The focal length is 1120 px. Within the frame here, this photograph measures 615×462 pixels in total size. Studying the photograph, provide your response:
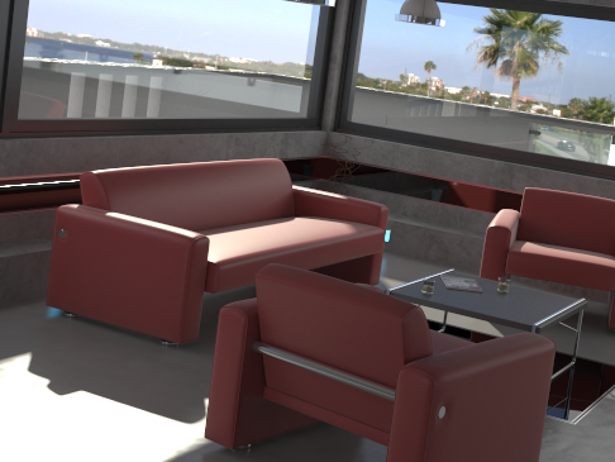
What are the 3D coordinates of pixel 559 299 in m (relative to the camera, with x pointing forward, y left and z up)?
(7.15, -1.62, -0.44)

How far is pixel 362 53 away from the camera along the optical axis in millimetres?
10897

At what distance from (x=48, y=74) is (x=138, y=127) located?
1.03m

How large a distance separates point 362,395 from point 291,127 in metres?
6.04

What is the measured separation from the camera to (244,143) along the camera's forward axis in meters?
9.70

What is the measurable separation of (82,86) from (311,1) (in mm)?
2007

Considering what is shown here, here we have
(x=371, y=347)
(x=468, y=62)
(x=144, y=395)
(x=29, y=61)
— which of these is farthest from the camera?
(x=468, y=62)

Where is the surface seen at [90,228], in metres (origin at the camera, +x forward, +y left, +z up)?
(6.76, 1.28, 0.02)

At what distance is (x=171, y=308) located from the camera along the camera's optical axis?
6514mm

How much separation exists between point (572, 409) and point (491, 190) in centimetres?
409

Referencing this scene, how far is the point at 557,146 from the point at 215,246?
4.22 m

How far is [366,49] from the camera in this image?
35.7 feet

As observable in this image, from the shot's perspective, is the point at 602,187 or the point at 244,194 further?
the point at 602,187

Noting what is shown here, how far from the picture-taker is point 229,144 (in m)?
9.50

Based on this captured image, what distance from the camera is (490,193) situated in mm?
10178

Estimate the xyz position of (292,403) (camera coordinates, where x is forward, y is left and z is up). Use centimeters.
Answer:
(502, 6, -76)

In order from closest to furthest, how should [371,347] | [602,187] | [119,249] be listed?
[371,347] → [119,249] → [602,187]

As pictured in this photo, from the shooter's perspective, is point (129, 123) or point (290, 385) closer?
point (290, 385)

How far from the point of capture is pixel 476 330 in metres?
7.82

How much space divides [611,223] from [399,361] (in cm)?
482

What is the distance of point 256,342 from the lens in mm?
4998

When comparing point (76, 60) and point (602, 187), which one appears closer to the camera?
point (76, 60)

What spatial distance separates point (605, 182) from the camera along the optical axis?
31.6 feet
